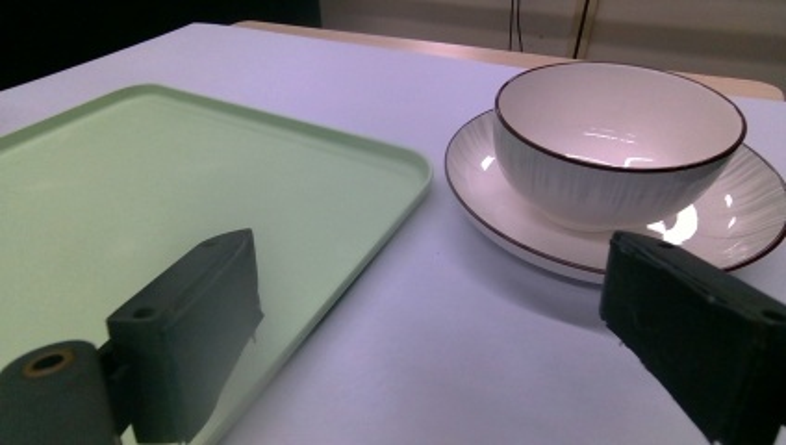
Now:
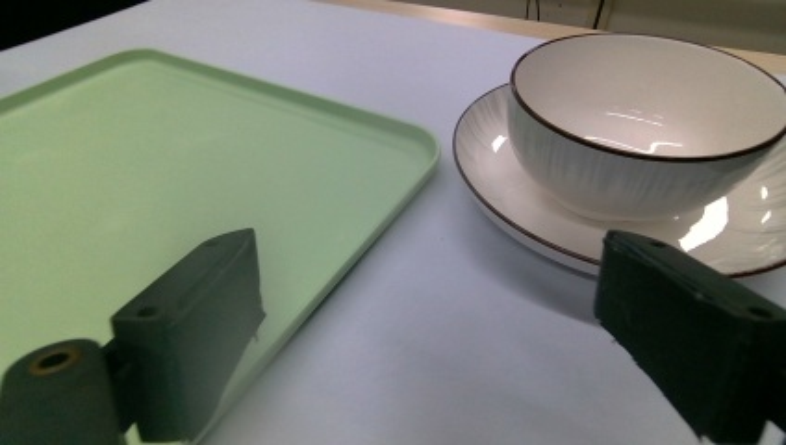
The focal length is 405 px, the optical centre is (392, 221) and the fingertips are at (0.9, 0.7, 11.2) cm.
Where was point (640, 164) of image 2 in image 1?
[613, 176]
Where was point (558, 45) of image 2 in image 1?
[537, 73]
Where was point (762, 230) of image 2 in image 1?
[728, 235]
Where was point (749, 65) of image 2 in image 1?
[705, 88]
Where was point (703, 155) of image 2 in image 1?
[670, 166]
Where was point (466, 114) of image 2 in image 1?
[455, 137]
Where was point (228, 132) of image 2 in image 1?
[232, 160]
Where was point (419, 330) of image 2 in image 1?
[421, 339]
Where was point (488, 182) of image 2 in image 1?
[479, 199]
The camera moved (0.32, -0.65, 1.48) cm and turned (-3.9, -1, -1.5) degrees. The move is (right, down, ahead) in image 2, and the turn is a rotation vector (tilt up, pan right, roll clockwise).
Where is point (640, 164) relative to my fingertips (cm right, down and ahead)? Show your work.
Same point in image 1: (613, 176)
Lens distortion: small
With the camera's turn undone = (613, 176) rotated by (3.9, 1, 1.5) degrees = (626, 153)
Shift in x = 626 - 640 = -14 px
Pixels from centre = 626 - 392 = 234 px
Depth = (focal length * move right - pixels from centre * move ahead) / shift = (405 * 0.32 - 234 * 1.48) / (-14) = (129.6 - 346.32) / (-14) = -216.72 / (-14) = 15.5 cm
Right of the camera = (x - centre x) * depth / focal length = (640 - 392) * 15.5 / 405 = 9.5 cm
Down from the camera = (y - centre y) * depth / focal length = (164 - 221) * 15.5 / 405 = -2.2 cm
Offset = (right, down, depth) - fingertips = (9.5, -2.2, 15.5) - (0.9, 0.7, 11.2) = (8.6, -2.9, 4.3) cm
Between the fingers? no
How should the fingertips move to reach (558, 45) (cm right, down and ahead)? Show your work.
Same point in image 1: (537, 73)
Lens distortion: small
With the camera's turn undone = (537, 73) rotated by (3.9, 1, 1.5) degrees = (554, 44)
Shift in x = 554 - 558 = -4 px, too small to triangulate
Depth by eye: about 22.3 cm
Right of the camera: about 9.3 cm
Down from the camera: about -9.8 cm
Offset = (right, down, depth) - fingertips = (9.3, -9.8, 22.3) - (0.9, 0.7, 11.2) = (8.4, -10.5, 11.1) cm
Between the fingers? no
